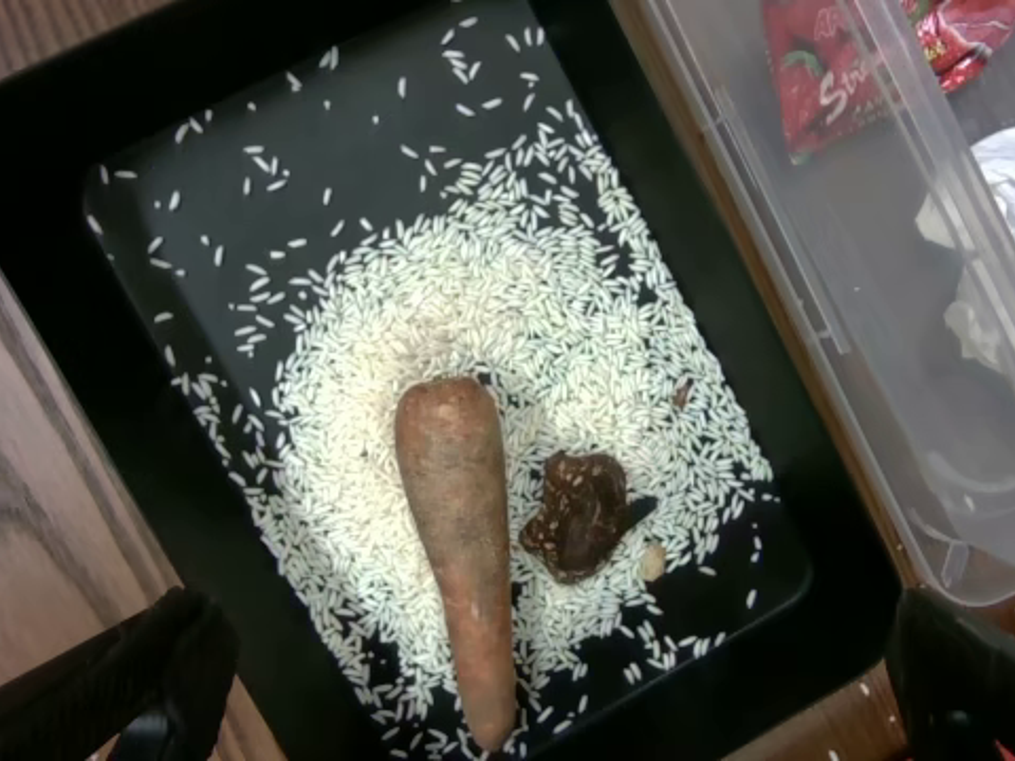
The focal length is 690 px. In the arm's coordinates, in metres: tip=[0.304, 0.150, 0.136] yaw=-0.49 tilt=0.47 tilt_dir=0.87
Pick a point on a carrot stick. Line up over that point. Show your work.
Carrot stick: pixel (462, 531)
Going straight down, the gripper lands at: (514, 479)
Error right in the picture ≈ -0.017 m
Error up in the picture ≈ -0.011 m
Picture right, in the arm's axes = (cos(yaw), sin(yaw)) = (cos(-0.49), sin(-0.49)) = (0.882, -0.471)
Picture up, in the arm's axes = (-sin(yaw), cos(yaw)) = (0.471, 0.882)
Move = error right * picture right + error up * picture up = -0.017 * (0.882, -0.471) + (-0.011) * (0.471, 0.882) = (-0.020, -0.002) m
Goal = tip + move = (0.304, 0.150) + (-0.020, -0.002) = (0.284, 0.148) m
Distance to move = sqrt((-0.020)^2 + (-0.002)^2) = 0.02010 m
Lined up before moving (within 0.02 m)? 0.02010 >= 0.02, so no
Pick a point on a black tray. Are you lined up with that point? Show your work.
Black tray: pixel (30, 149)
Going straight down, the gripper lands at: (514, 479)
Error right in the picture ≈ -0.144 m
Error up in the picture ≈ 0.101 m
Picture right, in the arm's axes = (cos(yaw), sin(yaw)) = (cos(-0.49), sin(-0.49)) = (0.882, -0.471)
Picture up, in the arm's axes = (-sin(yaw), cos(yaw)) = (0.471, 0.882)
Move = error right * picture right + error up * picture up = -0.144 * (0.882, -0.471) + 0.101 * (0.471, 0.882) = (-0.079, 0.157) m
Goal = tip + move = (0.304, 0.150) + (-0.079, 0.157) = (0.225, 0.307) m
Distance to move = sqrt((-0.079)^2 + 0.157^2) = 0.176 m
Lined up (within 0.02 m)? 0.176 >= 0.02, so no
